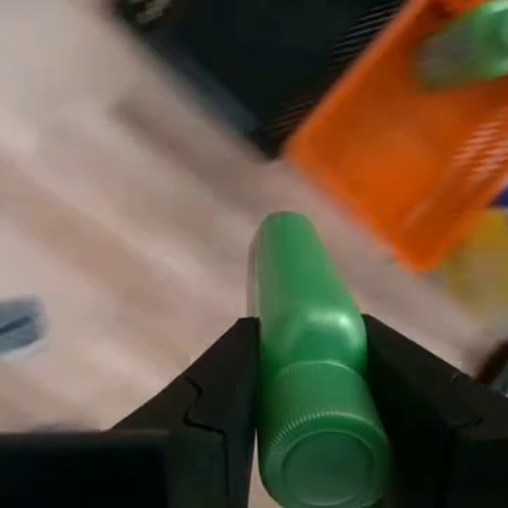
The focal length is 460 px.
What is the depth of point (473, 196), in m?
0.284
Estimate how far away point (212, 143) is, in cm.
29.1
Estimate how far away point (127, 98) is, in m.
0.274
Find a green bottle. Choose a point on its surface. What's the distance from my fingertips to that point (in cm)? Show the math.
Where the fingertips would meet: at (310, 331), depth ≈ 10.9 cm
Green bottle: at (309, 352), depth ≈ 8.3 cm
Forward = object depth - fingertip depth = 8.3 - 10.9 = -2.6 cm
Right of the fingertips ≈ -0.3 cm
Down from the fingertips ≈ -0.1 cm
Distance = √(forward² + right² + down²) = √((-2.6)² + (-0.3)² + (-0.1)²) = 2.6 cm
